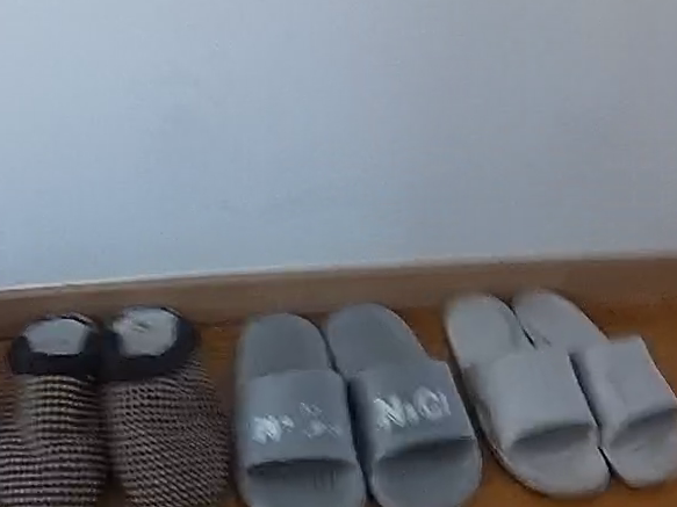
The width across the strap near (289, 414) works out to 10 cm.
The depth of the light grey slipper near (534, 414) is 73 cm.
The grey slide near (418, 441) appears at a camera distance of 71 cm.
